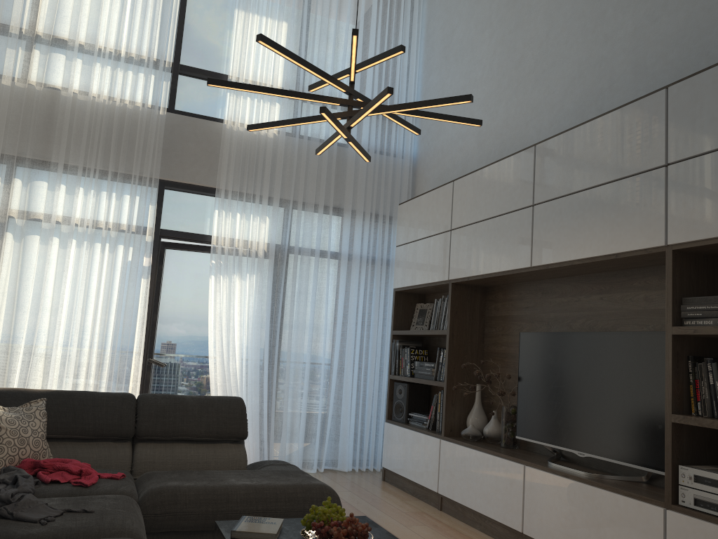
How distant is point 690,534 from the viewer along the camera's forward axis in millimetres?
2629

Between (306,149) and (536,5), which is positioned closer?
(536,5)

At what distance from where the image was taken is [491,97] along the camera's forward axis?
514 cm

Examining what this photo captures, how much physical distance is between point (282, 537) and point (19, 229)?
3605 millimetres

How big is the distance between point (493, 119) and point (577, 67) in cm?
98

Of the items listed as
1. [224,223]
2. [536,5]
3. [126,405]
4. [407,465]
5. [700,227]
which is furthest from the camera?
[224,223]

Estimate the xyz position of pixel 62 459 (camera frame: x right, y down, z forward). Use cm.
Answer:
(-147, 94, 308)

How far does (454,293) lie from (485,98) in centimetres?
172

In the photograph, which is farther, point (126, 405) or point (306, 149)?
point (306, 149)

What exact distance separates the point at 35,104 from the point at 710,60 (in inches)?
188

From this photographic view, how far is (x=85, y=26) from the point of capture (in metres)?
5.31

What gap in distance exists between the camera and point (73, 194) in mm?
5026

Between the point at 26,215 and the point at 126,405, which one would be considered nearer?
the point at 126,405

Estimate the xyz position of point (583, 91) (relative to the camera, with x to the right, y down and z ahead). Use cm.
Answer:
(148, -117, 409)

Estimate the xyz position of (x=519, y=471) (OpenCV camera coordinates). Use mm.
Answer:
(961, 1204, 3713)

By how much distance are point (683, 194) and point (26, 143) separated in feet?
15.7

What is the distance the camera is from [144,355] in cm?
534

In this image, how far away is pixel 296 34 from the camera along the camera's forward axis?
593 cm

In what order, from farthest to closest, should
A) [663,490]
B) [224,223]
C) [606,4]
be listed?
[224,223], [606,4], [663,490]

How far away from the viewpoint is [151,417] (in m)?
3.57

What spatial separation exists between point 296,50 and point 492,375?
3490 millimetres

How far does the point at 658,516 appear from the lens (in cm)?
279

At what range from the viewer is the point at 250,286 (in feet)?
17.9
